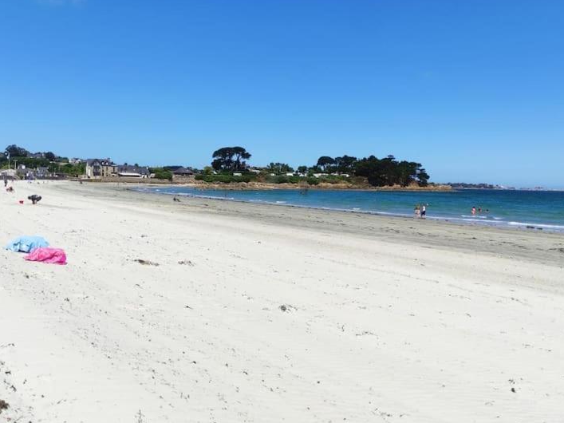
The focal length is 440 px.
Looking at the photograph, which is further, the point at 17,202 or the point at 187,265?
the point at 17,202

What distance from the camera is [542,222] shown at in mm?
38702

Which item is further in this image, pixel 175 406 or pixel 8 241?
pixel 8 241

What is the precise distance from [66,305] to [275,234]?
47.4 ft

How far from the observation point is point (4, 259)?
9293 mm

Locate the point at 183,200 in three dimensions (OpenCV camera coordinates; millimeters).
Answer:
(-12147, -1313, 54390)

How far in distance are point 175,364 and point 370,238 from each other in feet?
56.6

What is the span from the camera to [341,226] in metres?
27.8

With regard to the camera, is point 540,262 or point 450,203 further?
point 450,203

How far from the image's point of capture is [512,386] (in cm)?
560

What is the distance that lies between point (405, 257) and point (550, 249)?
31.1 ft

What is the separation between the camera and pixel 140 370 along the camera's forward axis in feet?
16.2

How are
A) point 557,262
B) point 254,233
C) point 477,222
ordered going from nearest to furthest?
point 557,262 < point 254,233 < point 477,222

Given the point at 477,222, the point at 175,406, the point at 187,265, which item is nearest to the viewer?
the point at 175,406

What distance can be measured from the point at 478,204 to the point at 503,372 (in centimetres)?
6800

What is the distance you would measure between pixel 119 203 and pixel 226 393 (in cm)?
3699

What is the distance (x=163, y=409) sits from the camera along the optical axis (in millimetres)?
4200

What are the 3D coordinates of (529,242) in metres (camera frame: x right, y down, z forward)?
(12.95, 1.61, 23.09)

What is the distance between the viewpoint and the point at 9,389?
4053mm

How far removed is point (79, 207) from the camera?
29506mm

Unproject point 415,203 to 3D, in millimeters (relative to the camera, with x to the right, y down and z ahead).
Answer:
(19995, -1127, 66316)

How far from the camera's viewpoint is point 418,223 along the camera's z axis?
3328 cm

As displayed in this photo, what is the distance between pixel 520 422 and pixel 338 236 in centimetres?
1667
